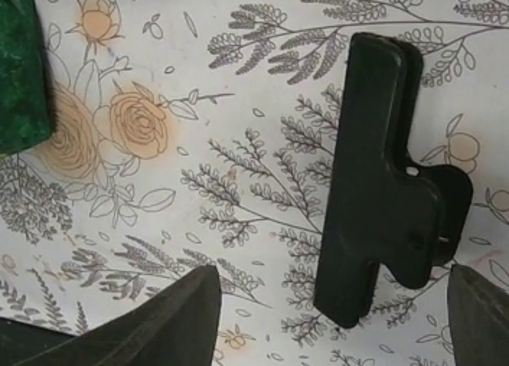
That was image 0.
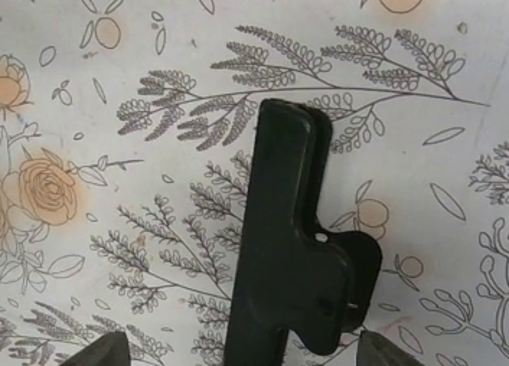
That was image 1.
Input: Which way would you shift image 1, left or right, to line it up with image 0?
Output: right
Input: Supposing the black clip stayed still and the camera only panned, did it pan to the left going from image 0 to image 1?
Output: no
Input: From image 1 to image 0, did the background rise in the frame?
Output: yes
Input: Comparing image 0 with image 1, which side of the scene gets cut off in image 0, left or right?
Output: right
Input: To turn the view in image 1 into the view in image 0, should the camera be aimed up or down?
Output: down
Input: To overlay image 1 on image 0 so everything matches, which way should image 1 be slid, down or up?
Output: up
